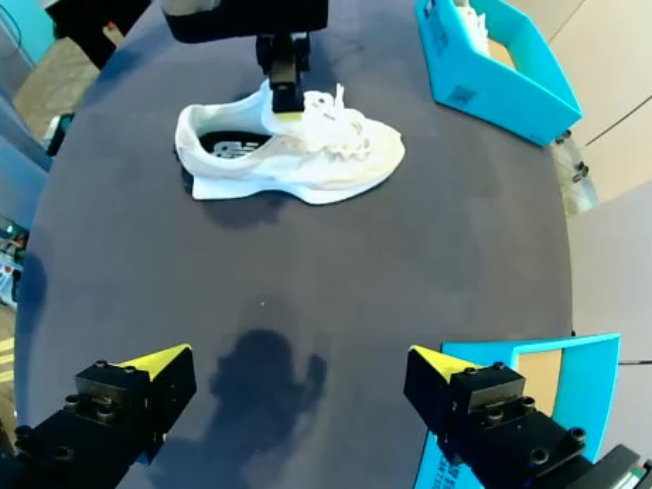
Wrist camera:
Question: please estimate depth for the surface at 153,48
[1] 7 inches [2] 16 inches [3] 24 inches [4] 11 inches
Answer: 2

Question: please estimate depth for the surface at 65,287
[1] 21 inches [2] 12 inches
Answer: 2

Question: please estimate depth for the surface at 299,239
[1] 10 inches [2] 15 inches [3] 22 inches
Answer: 2

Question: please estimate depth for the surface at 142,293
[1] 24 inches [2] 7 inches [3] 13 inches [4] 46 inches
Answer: 3

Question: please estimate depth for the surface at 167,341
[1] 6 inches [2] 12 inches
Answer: 2

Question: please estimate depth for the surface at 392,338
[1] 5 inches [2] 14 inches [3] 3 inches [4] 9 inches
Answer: 2

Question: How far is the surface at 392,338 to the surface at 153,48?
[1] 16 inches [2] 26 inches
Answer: 2

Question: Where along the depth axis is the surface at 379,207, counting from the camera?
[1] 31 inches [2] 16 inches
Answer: 2

